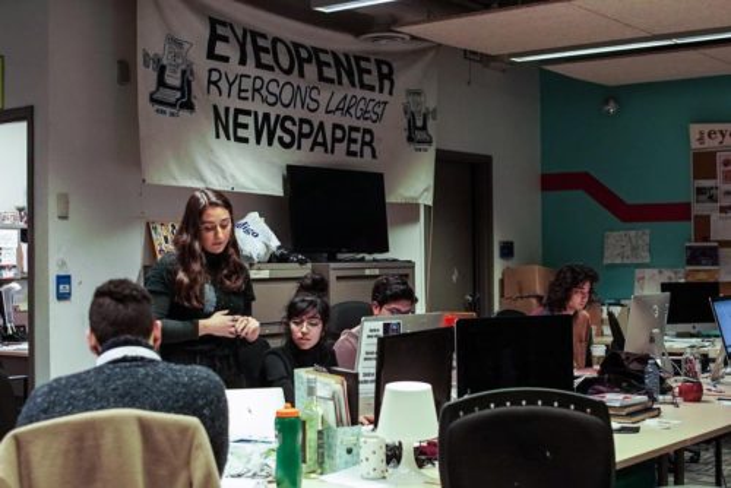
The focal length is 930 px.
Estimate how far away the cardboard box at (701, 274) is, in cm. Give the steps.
Endpoints: (684, 274), (719, 274)
True size ≈ 29.1 cm
Size in pixels = 719 - 684 = 35 px
Depth = focal length * true size / size in pixels = 930 * 29.1 / 35 = 773.2 cm
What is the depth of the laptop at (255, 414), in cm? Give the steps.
Endpoints: (227, 403), (284, 403)
True size ≈ 18.5 cm
Size in pixels = 284 - 227 = 57 px
Depth = focal length * true size / size in pixels = 930 * 18.5 / 57 = 301.8 cm
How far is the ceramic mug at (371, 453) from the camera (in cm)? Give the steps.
Endpoints: (372, 433), (374, 480)
True size ≈ 13.5 cm
Size in pixels = sqrt((374 - 372)^2 + (480 - 433)^2) = 47 px
Depth = focal length * true size / size in pixels = 930 * 13.5 / 47 = 267.1 cm
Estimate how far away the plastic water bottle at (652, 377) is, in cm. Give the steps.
Endpoints: (652, 358), (655, 402)
True size ≈ 19.4 cm
Size in pixels = sqrt((655 - 652)^2 + (402 - 358)^2) = 44 px
Depth = focal length * true size / size in pixels = 930 * 19.4 / 44 = 410.0 cm
